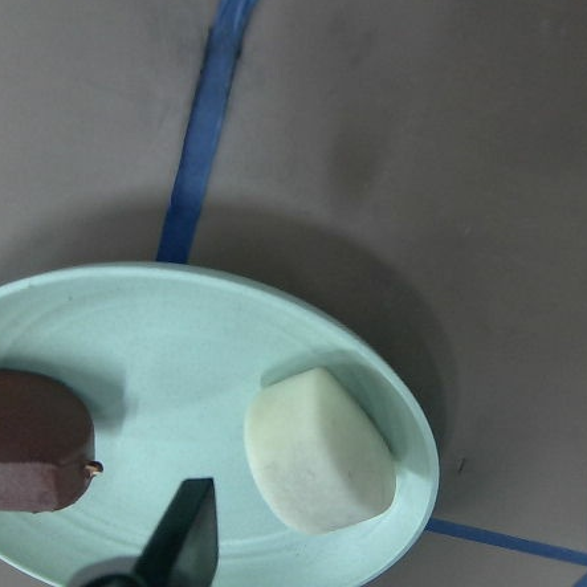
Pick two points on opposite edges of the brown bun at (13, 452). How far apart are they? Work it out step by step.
True size: about 4.9 cm
Opposite edges: (13, 370), (13, 510)
Size in the image = 510 - 370 = 140 px
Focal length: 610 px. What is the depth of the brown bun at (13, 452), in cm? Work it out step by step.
Depth = focal length * true size / size in the image = 610 * 4.9 / 140 = 21.4 cm
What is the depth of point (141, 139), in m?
0.187
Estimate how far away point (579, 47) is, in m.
0.171
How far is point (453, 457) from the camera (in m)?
0.265
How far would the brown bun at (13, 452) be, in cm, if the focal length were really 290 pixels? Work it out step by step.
Depth = focal length * true size / size in the image = 290 * 4.9 / 140 = 10.2 cm
